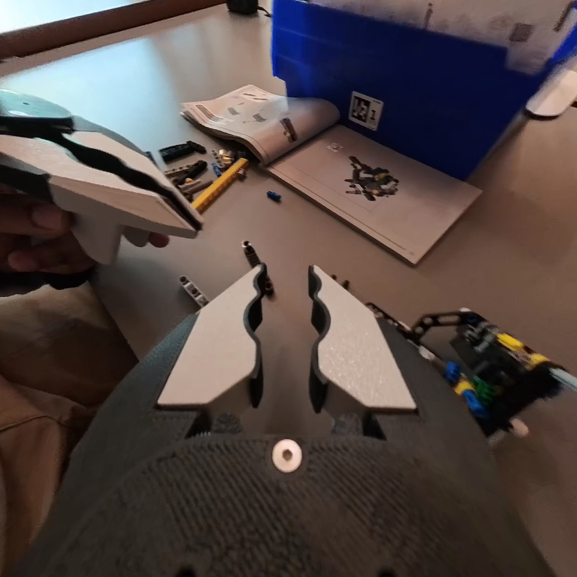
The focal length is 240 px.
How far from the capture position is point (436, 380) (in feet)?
0.230

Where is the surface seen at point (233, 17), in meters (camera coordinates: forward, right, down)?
(0.567, -0.129, -0.635)

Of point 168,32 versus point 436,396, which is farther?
point 168,32

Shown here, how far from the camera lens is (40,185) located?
112 mm

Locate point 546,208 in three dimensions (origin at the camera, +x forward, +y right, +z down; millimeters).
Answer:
(233, 248, -77)

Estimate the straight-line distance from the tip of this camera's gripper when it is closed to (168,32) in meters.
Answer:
0.708

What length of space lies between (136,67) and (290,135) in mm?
389

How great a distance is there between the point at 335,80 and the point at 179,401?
35.3 cm

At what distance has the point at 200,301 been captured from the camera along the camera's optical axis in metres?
0.186

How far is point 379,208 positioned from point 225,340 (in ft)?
0.691

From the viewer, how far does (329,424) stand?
0.484 ft

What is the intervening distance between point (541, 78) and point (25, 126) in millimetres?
328

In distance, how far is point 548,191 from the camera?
244 mm

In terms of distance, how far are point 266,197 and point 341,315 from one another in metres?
0.195

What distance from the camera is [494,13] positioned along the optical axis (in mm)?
165

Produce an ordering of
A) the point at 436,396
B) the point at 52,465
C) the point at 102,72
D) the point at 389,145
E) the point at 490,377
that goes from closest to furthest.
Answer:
1. the point at 436,396
2. the point at 490,377
3. the point at 52,465
4. the point at 389,145
5. the point at 102,72

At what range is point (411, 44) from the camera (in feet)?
0.676

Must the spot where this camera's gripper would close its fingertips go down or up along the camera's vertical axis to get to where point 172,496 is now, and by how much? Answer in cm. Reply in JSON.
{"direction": "down", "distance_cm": 5.2}

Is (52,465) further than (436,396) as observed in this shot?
Yes

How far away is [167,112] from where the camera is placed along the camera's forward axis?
349mm

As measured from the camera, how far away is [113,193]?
11.9 centimetres

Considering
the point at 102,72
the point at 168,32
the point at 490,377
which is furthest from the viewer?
the point at 168,32

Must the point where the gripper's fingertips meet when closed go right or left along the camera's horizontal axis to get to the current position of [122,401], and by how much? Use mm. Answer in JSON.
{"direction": "left", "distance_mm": 44}

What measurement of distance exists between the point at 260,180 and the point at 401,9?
0.177 m

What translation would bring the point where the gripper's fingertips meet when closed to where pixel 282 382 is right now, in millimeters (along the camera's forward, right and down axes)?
(7, -4, 77)

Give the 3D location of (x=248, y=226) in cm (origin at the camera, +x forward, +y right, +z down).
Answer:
(23.3, -3.9, -6.0)

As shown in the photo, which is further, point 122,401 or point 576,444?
point 576,444
